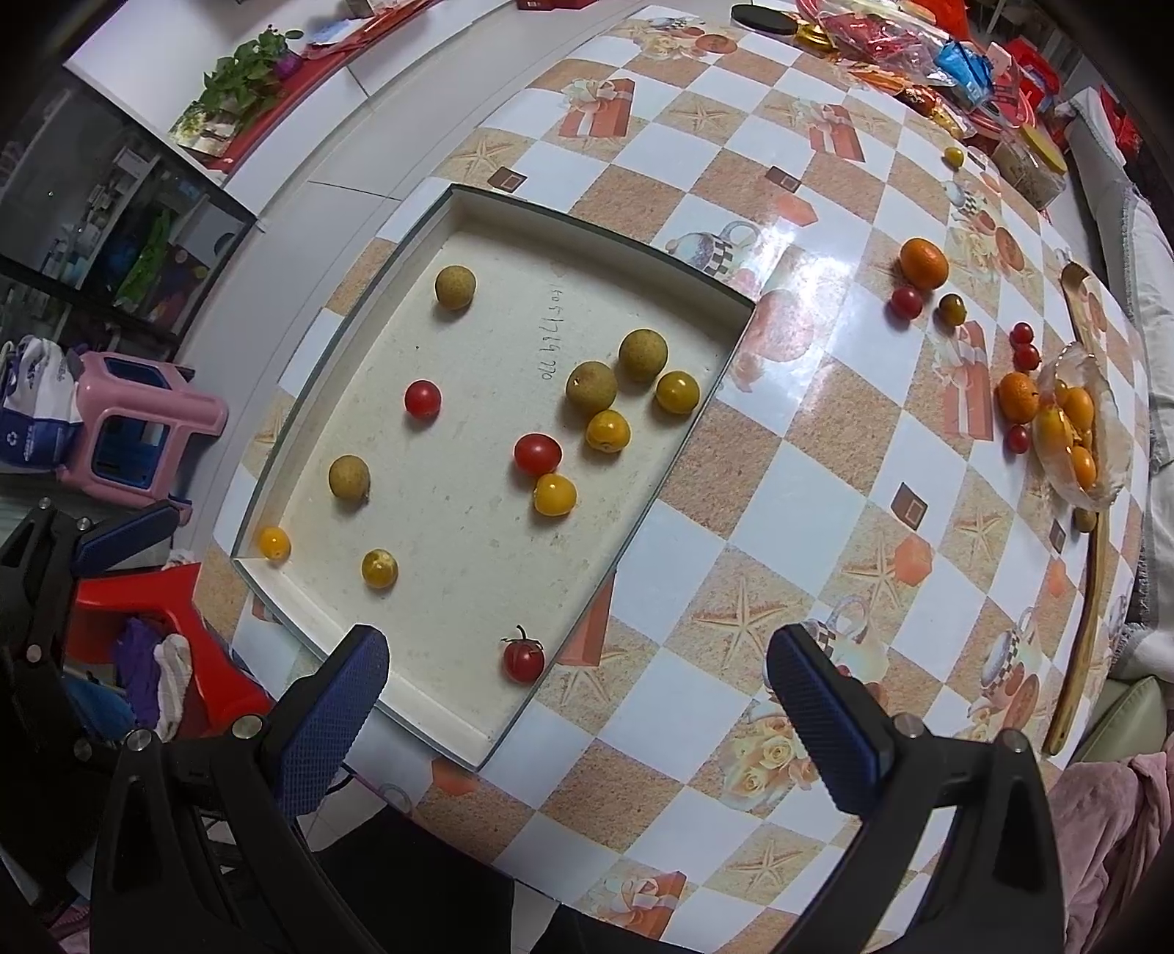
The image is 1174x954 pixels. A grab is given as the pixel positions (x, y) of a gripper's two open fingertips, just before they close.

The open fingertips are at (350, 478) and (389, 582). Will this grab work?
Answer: No

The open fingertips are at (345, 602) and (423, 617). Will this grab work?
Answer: No

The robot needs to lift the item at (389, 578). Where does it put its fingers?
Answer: [[382, 532], [390, 603]]

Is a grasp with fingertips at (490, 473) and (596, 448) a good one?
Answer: No

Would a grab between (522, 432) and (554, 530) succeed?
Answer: Yes

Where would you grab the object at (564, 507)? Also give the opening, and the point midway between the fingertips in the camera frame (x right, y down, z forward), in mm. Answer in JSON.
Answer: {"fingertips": [[485, 445], [616, 509]], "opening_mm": 80, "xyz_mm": [-15, -13, 240]}

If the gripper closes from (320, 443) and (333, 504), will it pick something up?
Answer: No

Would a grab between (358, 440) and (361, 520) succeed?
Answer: Yes

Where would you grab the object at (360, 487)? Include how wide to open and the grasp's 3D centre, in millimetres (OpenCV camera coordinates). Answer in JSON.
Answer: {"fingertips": [[351, 517], [368, 441]], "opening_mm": 47, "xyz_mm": [-132, -13, 252]}

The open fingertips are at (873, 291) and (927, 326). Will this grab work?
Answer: Yes

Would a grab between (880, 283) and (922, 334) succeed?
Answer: Yes

